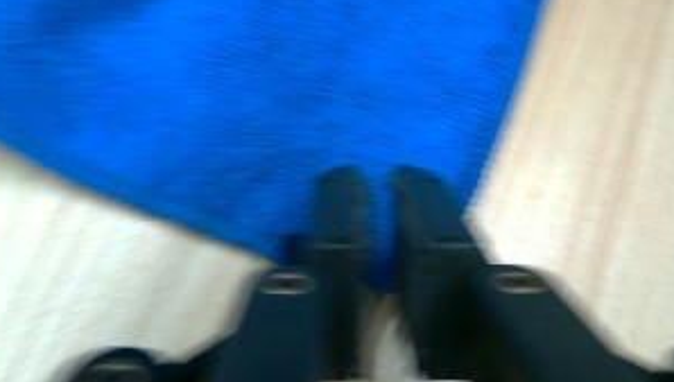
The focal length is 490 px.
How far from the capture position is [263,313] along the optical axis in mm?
67

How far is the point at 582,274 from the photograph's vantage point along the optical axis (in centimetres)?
11.9

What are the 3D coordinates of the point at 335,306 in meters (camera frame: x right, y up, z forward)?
(0.000, -0.018, 0.077)

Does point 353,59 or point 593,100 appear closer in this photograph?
point 353,59

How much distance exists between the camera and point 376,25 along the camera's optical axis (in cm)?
11.7

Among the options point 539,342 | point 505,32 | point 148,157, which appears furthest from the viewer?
point 505,32

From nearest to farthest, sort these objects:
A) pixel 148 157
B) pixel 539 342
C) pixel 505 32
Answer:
pixel 539 342, pixel 148 157, pixel 505 32

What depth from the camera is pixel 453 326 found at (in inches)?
3.06

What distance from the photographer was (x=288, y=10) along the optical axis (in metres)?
0.114

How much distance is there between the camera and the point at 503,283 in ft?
0.233

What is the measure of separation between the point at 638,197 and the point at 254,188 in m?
0.101

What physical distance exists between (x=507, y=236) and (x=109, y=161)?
93mm

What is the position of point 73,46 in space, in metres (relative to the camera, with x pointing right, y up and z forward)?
(-0.055, 0.030, 0.105)

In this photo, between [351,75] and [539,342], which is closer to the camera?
[539,342]

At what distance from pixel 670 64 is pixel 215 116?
5.28 inches

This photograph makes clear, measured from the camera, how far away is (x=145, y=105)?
0.104 meters

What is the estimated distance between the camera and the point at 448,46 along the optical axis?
12.0cm

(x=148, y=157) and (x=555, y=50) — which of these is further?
(x=555, y=50)

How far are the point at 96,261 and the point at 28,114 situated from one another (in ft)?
0.113

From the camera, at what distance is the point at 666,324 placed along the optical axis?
0.378 feet

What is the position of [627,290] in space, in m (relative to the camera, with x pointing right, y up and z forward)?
(0.071, -0.024, 0.118)

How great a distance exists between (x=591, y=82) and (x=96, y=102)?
0.130m

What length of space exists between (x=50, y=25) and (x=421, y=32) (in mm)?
82
